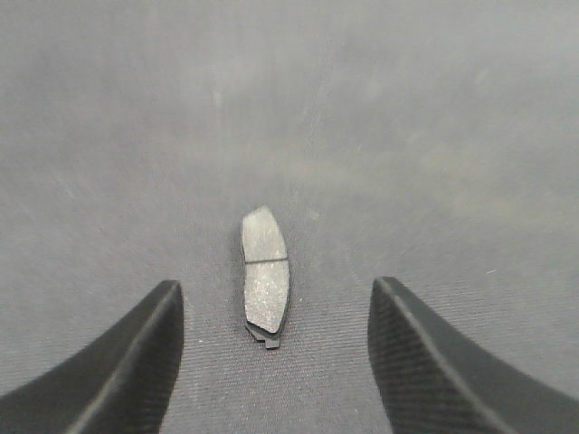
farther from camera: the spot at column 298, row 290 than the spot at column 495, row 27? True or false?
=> False
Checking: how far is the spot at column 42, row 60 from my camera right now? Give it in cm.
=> 46.4 cm
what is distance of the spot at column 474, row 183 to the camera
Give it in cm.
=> 40.1 cm
